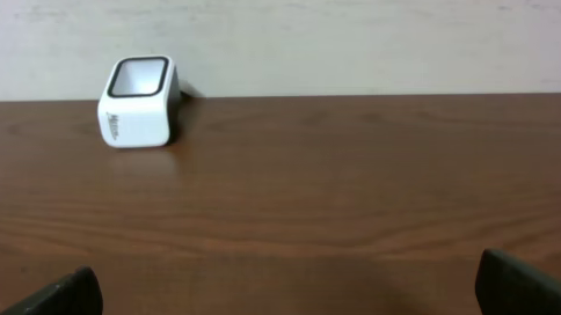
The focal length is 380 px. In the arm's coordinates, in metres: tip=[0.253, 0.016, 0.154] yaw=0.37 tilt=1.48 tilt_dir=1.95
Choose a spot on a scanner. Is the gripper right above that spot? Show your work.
Scanner: pixel (139, 102)
Going straight down, the gripper lands: below the image
Offset right in the image ≈ -0.175 m
Offset up in the image ≈ 0.364 m
Image right, in the arm's axes = (cos(yaw), sin(yaw)) = (cos(0.37), sin(0.37)) = (0.932, 0.362)
Image up, in the arm's axes = (-sin(yaw), cos(yaw)) = (-0.362, 0.932)
Move = offset right × image right + offset up × image up = -0.175 × (0.932, 0.362) + 0.364 × (-0.362, 0.932) = (-0.295, 0.276) m
Target = tip + move = (0.253, 0.016) + (-0.295, 0.276) = (-0.042, 0.292) m
Length of the move = √((-0.295)² + 0.276²) = 0.404 m
Lined up (within 0.02 m)? 0.404 ≥ 0.02, so no
